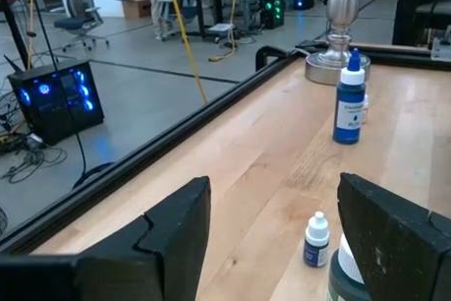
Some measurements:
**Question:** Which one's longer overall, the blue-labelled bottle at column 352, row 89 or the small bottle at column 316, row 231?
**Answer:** the blue-labelled bottle

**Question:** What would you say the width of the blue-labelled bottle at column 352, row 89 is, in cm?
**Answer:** 3.1 centimetres

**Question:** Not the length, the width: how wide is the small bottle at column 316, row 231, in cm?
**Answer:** 1.7 centimetres

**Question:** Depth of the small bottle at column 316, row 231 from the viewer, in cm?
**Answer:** 23.4 centimetres

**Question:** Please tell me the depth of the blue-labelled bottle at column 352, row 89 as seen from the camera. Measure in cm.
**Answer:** 37.9 centimetres

